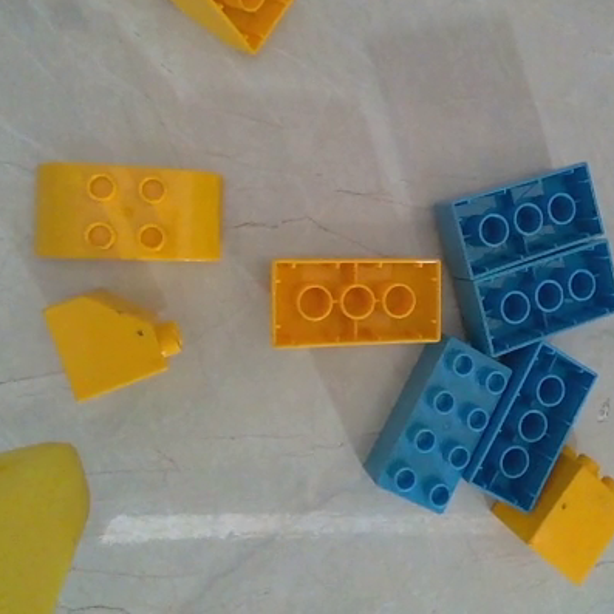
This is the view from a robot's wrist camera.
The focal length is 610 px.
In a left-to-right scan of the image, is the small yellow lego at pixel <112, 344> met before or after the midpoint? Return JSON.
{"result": "before"}
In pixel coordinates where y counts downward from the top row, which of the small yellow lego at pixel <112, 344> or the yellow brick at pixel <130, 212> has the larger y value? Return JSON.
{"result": "the small yellow lego"}
